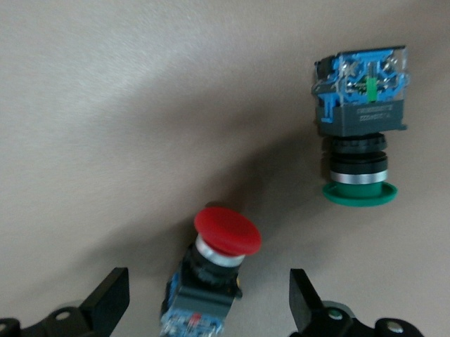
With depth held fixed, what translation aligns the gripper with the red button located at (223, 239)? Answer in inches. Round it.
0 inches right / 1 inch up
